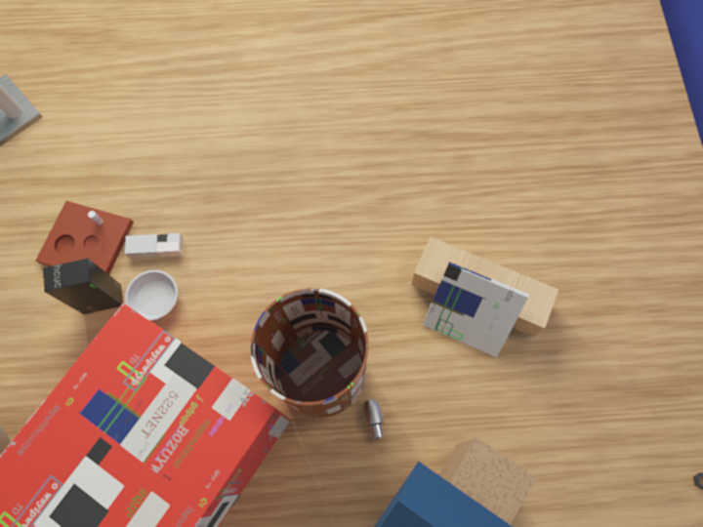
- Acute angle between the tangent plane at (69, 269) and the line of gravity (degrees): 90°
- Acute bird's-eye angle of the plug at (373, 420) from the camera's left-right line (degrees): 78°
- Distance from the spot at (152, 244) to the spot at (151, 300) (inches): 2.3 in
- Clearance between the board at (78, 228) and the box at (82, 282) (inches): 0.2 in
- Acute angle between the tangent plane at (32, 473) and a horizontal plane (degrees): 0°
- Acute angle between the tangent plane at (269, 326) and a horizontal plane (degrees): 89°
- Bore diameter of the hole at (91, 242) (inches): 0.6 in
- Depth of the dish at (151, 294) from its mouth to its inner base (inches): 0.5 in
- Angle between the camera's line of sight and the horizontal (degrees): 70°
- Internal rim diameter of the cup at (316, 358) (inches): 3.4 in
